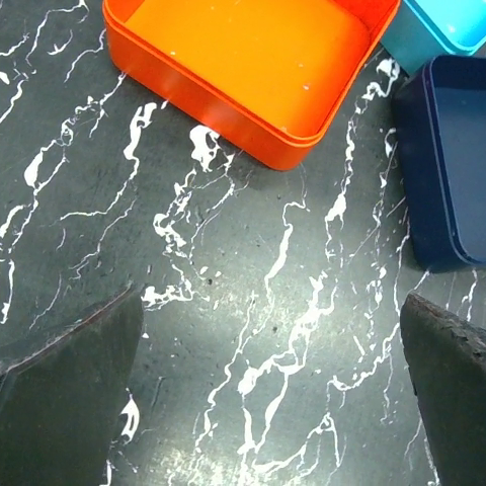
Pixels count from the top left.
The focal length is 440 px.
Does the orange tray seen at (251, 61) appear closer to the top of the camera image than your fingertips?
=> yes
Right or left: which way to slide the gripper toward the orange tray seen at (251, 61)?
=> left
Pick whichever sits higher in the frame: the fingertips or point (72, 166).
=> point (72, 166)
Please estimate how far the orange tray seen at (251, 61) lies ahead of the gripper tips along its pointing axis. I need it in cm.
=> 28.8 cm
